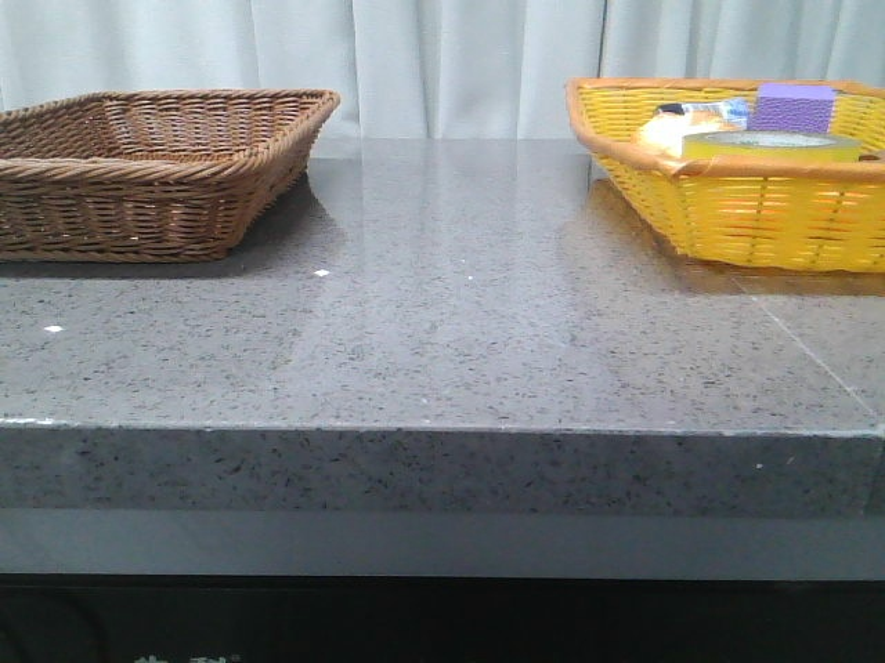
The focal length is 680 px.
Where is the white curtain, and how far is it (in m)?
(396, 69), 0.799 m
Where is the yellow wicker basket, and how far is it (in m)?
(813, 213), 0.345 m
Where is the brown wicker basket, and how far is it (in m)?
(101, 176), 0.351 m
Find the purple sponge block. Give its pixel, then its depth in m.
(773, 108), 0.591 m
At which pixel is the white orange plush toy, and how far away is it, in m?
(663, 133), 0.582 m
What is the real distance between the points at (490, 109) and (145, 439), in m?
0.68
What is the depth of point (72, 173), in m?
0.35
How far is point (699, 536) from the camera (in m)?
0.29
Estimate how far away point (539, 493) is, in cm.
26.1
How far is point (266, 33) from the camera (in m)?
0.79
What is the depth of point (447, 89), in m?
0.81
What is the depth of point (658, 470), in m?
0.26
